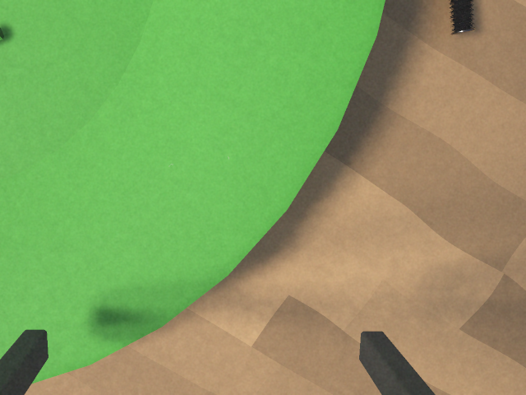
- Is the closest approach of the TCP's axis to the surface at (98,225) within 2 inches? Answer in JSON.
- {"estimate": true}
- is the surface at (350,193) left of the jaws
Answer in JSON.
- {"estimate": false}
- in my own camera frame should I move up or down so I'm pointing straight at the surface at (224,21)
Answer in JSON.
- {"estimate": "up"}
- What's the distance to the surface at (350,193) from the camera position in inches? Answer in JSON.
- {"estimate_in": 5.4}
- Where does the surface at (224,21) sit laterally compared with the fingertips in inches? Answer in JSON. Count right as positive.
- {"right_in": 0.2}
